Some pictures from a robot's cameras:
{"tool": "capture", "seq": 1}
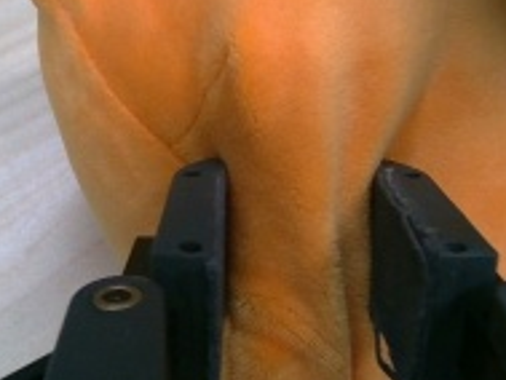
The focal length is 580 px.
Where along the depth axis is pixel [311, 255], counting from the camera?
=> Around 9.4 cm.
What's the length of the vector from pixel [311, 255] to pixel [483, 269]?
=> Around 2.8 cm.
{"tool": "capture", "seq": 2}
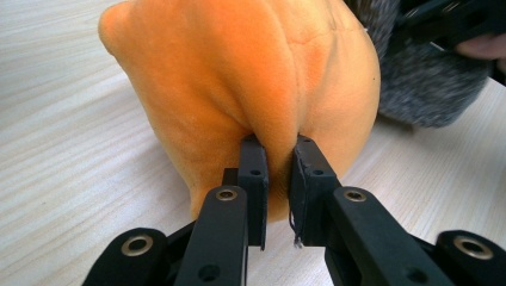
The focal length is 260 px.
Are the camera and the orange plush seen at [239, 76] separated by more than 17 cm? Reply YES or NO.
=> NO.
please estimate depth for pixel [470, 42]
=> Around 13.3 cm.
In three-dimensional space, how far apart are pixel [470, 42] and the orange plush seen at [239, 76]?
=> Around 13.0 cm.
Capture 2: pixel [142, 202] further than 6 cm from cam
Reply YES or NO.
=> YES.
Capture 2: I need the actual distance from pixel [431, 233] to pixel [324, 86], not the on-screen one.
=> Around 13.4 cm.
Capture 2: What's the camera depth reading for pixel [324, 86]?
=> Around 11.3 cm.
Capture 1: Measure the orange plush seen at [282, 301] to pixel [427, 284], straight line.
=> Around 2.7 cm.
